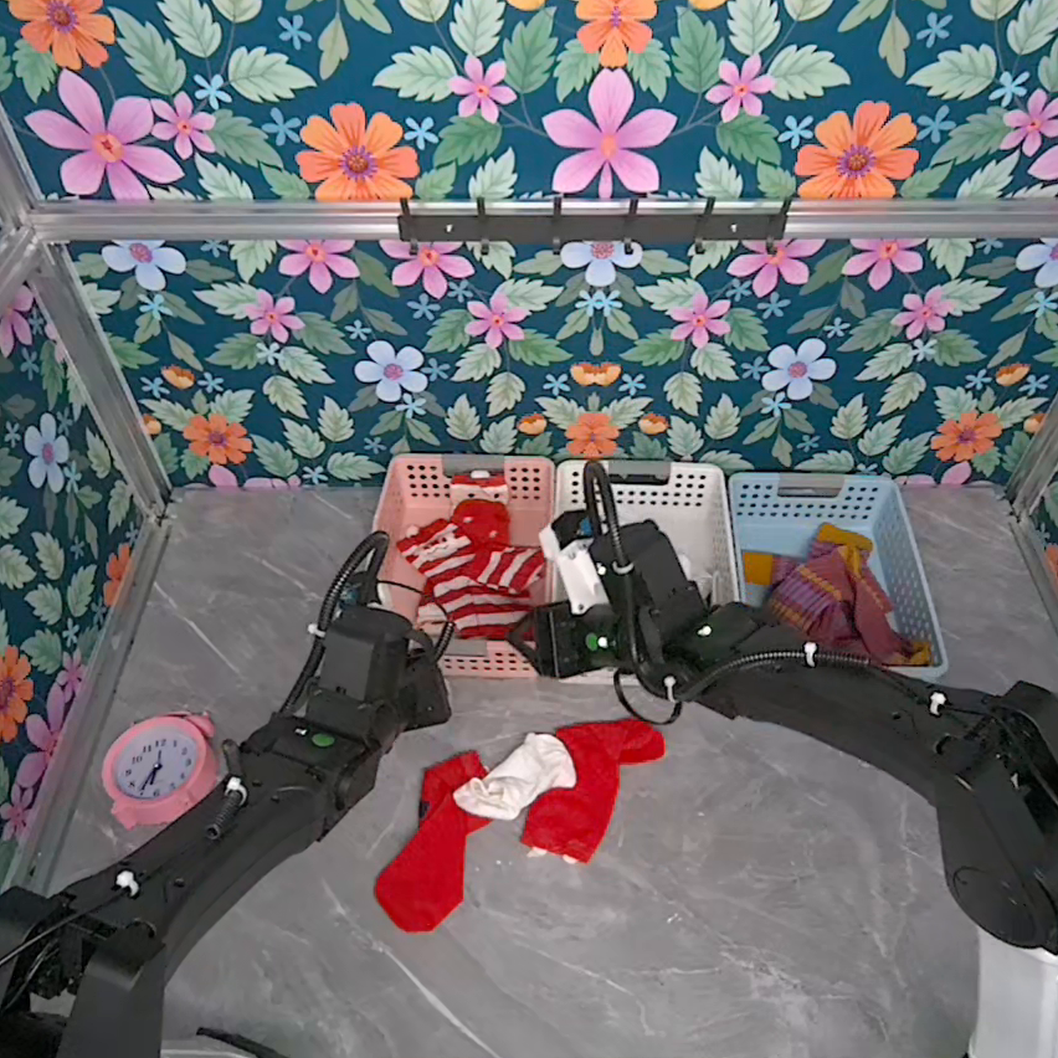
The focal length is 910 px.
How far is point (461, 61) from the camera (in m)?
0.838
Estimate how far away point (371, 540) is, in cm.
68.8
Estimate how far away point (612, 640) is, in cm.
77.2
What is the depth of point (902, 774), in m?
0.548
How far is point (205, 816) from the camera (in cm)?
54.5
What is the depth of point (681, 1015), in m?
0.823
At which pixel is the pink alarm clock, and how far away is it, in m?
(150, 763), 0.943 m
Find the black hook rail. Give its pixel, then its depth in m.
(771, 230), 0.937 m
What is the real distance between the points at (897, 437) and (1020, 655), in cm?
32.1
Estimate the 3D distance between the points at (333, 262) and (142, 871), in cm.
72.4
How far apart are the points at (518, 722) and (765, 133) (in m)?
0.655
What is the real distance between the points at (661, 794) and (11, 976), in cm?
64.5
